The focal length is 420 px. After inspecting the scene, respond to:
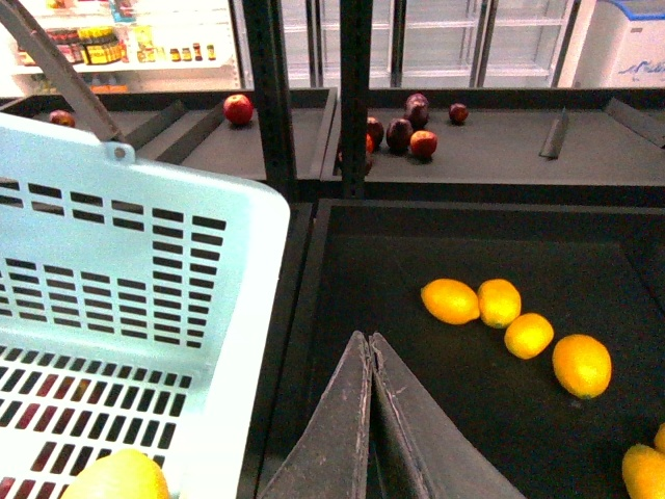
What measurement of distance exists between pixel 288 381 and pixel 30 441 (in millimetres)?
265

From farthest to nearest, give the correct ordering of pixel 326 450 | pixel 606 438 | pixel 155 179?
pixel 606 438
pixel 155 179
pixel 326 450

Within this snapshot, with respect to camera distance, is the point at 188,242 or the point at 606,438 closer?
the point at 188,242

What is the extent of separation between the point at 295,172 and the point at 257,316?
66.1cm

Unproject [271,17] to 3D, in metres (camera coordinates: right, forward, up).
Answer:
(-0.100, 0.669, 0.387)

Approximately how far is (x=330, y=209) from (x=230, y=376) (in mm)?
652

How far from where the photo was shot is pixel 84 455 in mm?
320

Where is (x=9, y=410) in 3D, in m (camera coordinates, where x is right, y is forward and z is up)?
(-0.265, 0.336, -0.128)

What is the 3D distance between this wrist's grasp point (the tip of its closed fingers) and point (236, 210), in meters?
0.226

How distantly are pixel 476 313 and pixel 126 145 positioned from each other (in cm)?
53.5

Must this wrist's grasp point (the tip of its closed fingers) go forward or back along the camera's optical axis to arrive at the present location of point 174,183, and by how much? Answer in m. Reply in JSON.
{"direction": "forward", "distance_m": 0.195}

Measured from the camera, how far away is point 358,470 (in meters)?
0.061

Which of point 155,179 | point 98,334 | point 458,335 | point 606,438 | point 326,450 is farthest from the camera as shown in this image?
point 458,335

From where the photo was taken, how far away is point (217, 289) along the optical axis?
13.57 inches

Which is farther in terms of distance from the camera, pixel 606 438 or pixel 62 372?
pixel 606 438

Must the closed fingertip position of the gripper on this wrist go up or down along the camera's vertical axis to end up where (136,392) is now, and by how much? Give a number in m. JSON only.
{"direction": "down", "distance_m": 0.100}

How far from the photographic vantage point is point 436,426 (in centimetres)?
6.9

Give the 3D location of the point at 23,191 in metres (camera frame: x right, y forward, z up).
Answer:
(-0.228, 0.302, 0.046)

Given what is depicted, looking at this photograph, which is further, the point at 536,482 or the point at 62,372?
the point at 536,482

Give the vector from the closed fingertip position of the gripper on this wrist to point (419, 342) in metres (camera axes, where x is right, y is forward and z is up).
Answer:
(0.121, 0.521, -0.110)

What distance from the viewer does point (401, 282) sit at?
73.2 cm

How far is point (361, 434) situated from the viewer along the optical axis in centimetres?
6.8

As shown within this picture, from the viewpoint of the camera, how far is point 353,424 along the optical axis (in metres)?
0.069

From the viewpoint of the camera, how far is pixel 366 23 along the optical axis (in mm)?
683

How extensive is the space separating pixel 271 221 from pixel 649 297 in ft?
2.295

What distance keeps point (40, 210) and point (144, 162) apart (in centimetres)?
9.9

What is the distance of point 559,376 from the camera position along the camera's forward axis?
0.550 meters
